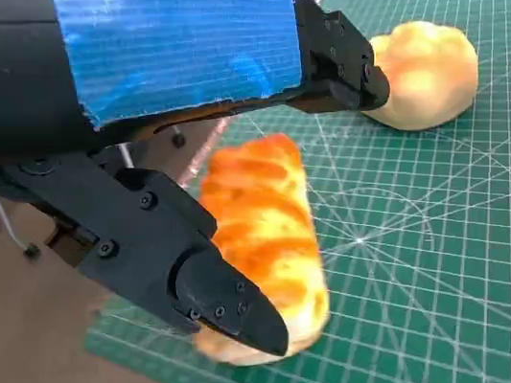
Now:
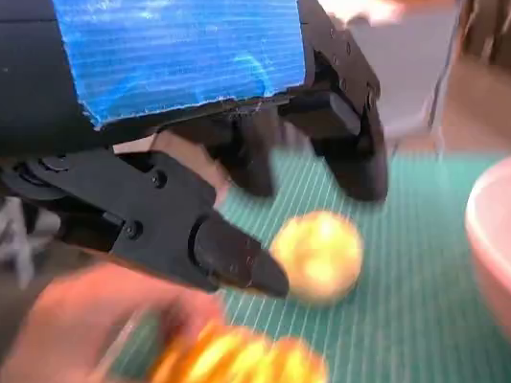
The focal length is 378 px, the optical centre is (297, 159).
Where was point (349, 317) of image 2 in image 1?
[462, 142]
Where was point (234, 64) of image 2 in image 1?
moved
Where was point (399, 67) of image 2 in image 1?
out of view
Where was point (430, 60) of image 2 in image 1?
out of view
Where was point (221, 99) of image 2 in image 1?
on the gripper
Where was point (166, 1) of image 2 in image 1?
moved
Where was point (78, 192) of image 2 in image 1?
on the gripper
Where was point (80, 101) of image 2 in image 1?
on the gripper
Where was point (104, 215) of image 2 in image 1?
on the gripper
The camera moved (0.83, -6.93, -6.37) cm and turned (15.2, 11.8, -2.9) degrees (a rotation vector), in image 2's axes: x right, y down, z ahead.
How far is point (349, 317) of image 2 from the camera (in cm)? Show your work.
Match in image 1: (462, 142)
Lens distortion: small
Corrected for the turn = (462, 142) rotated by (-15.2, -11.8, 2.9) degrees = (377, 248)
Shift in y = 248 - 317 = -69 px
Pixels from centre = 248 - 159 = 89 px
Depth = (focal length * move down - pixels from centre * move ahead) / shift = (378 * (-6.93) - 89 * (-6.37)) / (-69) = (-2619.54 - (-566.93)) / (-69) = -2052.61 / (-69) = 29.7 cm
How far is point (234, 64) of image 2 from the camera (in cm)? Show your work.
Match in image 1: it moved, so can't triangulate
Estimated depth ~ 7.2 cm
